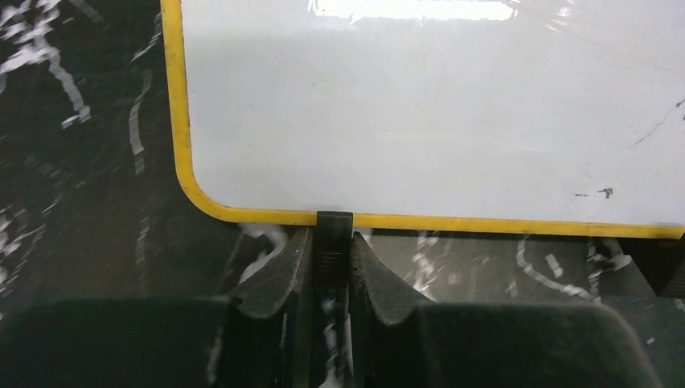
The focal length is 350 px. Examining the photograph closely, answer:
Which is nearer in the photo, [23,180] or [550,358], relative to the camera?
[550,358]

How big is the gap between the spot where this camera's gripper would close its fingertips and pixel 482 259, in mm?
74

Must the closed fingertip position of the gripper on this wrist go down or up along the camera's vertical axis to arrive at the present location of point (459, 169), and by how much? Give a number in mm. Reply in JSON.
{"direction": "up", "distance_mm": 29}

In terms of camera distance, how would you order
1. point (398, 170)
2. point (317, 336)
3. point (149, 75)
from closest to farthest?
1. point (398, 170)
2. point (317, 336)
3. point (149, 75)

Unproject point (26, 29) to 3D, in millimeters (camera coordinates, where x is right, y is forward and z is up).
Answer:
(-158, 176, 86)

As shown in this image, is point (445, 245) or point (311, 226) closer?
point (311, 226)

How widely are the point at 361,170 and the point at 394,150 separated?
0.57 inches

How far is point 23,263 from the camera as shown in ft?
0.496

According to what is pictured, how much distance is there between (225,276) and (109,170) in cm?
7.5

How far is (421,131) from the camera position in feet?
0.422

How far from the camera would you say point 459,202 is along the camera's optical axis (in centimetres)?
13.5

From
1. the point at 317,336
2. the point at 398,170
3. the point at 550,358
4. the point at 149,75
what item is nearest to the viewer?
the point at 550,358

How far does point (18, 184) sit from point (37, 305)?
0.056 m

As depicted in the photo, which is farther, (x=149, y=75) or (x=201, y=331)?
(x=149, y=75)

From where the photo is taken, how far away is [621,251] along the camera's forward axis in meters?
0.171

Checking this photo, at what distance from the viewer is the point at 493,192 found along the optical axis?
0.442 ft

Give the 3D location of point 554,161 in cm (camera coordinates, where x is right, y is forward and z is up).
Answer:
(8.4, 13.3, 1.4)

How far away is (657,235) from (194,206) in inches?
7.78

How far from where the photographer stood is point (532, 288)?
0.164 m

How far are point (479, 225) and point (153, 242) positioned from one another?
141 millimetres

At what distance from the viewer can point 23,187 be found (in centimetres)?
15.9

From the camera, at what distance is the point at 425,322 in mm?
33

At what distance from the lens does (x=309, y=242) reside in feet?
0.435

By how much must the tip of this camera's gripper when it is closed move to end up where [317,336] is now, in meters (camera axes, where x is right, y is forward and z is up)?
(-0.006, 0.004, -0.042)

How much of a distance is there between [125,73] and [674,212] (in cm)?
25.3

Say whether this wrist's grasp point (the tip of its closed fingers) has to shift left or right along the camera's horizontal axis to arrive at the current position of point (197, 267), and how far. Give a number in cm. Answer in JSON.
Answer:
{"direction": "left", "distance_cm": 6.0}

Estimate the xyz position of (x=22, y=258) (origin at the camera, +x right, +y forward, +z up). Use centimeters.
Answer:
(-13.8, 15.2, -2.7)
